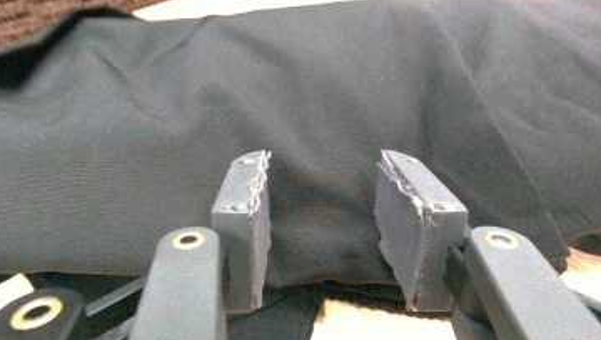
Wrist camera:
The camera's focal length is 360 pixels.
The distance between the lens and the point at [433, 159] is 4.4 inches.
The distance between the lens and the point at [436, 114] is 4.5 inches.
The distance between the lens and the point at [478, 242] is 2.6 inches.
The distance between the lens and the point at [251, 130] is 4.3 inches.
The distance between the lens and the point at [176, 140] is 4.2 inches.
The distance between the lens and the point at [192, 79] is 4.8 inches.
